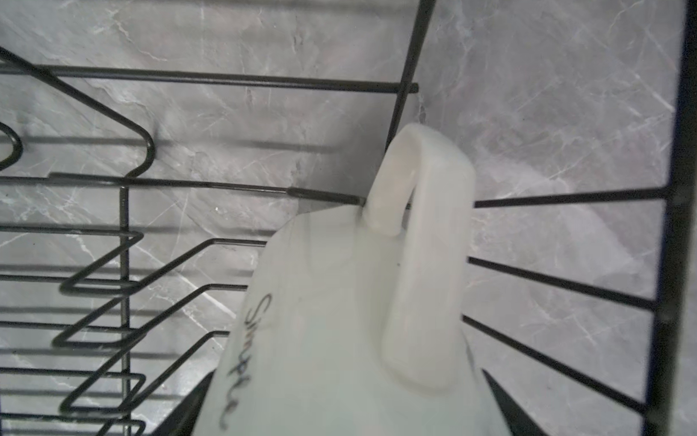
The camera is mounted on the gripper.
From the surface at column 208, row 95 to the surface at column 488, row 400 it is 0.190 meters.
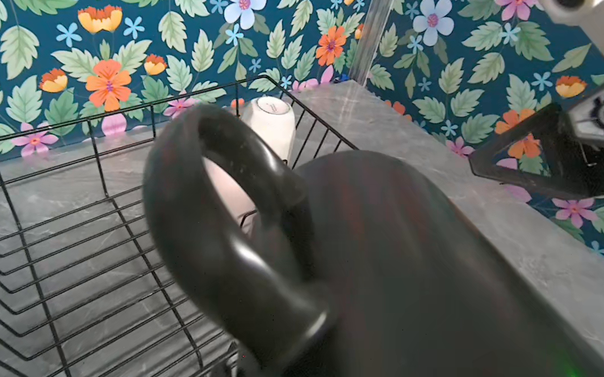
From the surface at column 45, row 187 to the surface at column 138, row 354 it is 0.276 meters.
